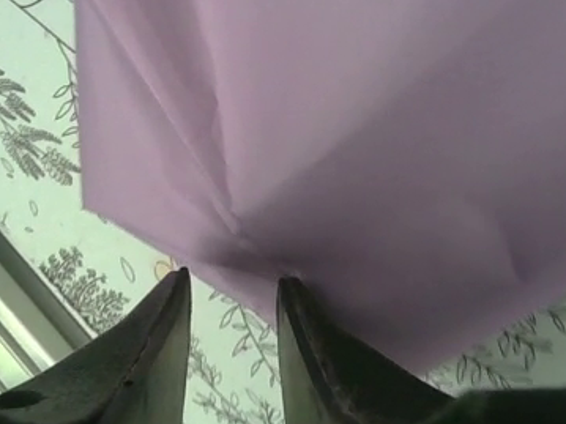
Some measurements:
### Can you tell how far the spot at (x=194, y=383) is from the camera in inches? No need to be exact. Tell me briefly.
7 inches.

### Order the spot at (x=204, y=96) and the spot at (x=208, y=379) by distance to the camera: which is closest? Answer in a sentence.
I'd say the spot at (x=204, y=96).

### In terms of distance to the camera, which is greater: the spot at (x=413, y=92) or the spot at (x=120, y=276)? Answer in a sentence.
The spot at (x=120, y=276) is further.

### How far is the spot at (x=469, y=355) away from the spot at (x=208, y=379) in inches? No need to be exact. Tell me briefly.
About 3 inches, straight-line.

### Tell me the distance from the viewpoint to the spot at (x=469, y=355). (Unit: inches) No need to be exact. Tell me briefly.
Roughly 5 inches from the viewpoint.

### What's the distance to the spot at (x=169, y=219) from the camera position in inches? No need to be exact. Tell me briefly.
Around 7 inches.

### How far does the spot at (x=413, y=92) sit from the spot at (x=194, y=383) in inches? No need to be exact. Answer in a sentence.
I get 4 inches.

